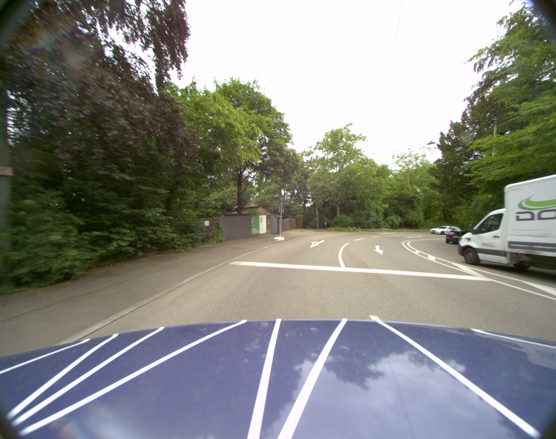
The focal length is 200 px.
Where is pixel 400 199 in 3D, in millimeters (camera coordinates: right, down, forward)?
(22980, -4115, 36989)

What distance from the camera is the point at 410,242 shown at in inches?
834

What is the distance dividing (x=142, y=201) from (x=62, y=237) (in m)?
2.95

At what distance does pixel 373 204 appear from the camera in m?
35.5

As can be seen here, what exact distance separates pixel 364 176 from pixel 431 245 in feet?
36.0

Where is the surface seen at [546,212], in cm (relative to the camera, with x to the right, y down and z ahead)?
(743, -25, 543)

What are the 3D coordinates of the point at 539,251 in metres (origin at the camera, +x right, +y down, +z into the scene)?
(7.43, 0.87, 5.58)

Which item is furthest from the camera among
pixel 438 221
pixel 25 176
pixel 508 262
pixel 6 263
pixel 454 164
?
pixel 438 221

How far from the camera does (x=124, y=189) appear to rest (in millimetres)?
6609

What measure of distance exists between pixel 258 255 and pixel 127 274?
495cm

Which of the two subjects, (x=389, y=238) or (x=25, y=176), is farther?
(x=389, y=238)

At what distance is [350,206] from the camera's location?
36440 millimetres

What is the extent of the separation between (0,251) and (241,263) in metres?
5.55

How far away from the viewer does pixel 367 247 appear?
1499 cm

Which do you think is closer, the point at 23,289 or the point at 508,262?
the point at 23,289

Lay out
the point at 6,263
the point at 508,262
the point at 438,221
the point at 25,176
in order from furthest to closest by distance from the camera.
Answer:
the point at 438,221 → the point at 508,262 → the point at 25,176 → the point at 6,263

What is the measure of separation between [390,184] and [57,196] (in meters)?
45.3

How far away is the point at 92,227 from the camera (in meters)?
5.32

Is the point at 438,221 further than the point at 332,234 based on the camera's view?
Yes

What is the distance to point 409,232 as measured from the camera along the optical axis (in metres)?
35.4

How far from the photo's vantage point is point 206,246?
11726 mm

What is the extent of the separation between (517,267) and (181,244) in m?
12.8

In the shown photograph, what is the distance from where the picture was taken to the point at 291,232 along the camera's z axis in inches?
1120
